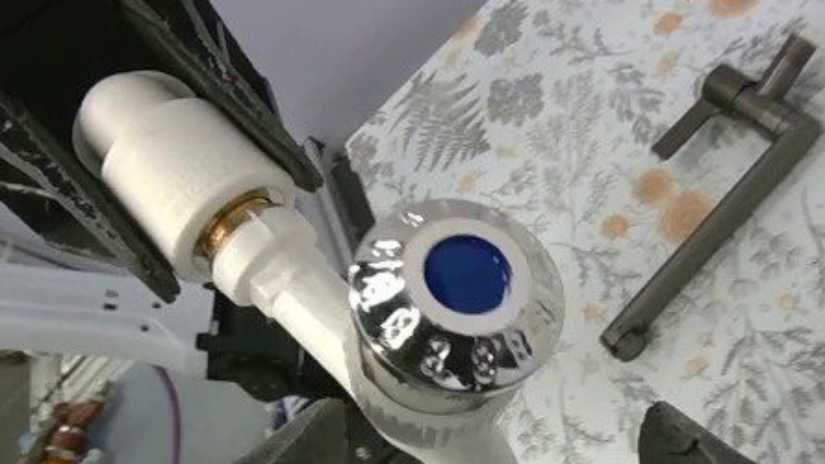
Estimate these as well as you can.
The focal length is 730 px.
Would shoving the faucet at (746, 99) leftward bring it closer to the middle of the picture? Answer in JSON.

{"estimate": "yes"}

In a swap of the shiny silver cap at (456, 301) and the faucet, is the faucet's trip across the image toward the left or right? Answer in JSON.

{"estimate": "left"}

